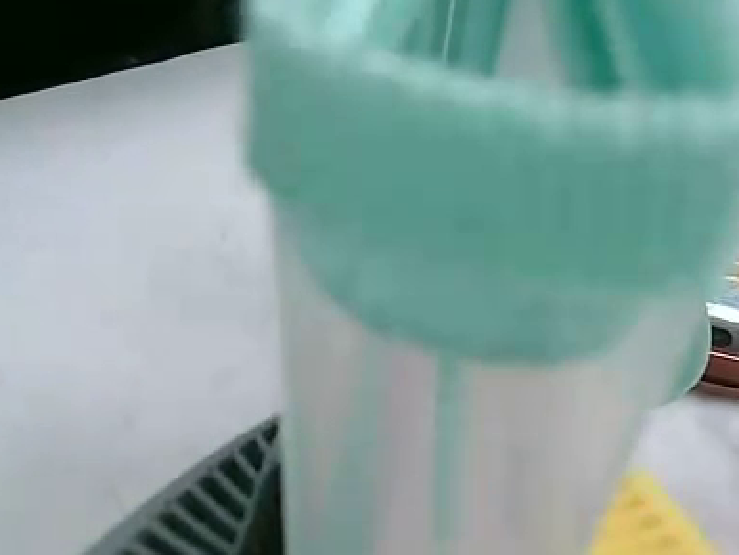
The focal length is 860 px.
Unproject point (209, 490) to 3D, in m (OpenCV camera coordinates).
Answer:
(-0.021, 0.027, 0.111)

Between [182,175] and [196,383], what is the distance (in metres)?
0.125

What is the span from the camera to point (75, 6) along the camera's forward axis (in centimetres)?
57.4

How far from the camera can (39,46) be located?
59.4 cm

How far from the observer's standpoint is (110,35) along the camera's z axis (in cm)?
59.3

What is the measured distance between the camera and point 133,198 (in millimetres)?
381

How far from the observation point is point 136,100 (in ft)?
1.439

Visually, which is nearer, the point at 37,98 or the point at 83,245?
the point at 83,245

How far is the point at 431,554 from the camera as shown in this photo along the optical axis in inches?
4.15

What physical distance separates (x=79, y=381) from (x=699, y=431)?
21.0 centimetres

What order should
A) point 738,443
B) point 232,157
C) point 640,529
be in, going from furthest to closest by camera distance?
point 232,157
point 738,443
point 640,529

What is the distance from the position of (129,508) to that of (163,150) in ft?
0.632

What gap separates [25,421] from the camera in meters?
0.295

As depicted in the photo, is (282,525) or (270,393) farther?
(270,393)

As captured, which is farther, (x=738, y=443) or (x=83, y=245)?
(x=83, y=245)

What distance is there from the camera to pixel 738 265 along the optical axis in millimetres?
314

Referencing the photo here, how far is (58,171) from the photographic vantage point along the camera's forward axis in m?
0.399

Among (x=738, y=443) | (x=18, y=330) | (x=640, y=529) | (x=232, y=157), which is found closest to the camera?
(x=640, y=529)

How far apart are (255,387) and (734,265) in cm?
17.7

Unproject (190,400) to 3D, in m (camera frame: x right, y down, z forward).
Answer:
(-0.062, 0.042, 0.297)

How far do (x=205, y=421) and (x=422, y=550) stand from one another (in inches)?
7.66

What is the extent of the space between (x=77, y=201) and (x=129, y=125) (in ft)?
0.196

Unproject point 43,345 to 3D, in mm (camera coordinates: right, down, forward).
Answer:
(-121, 25, 320)
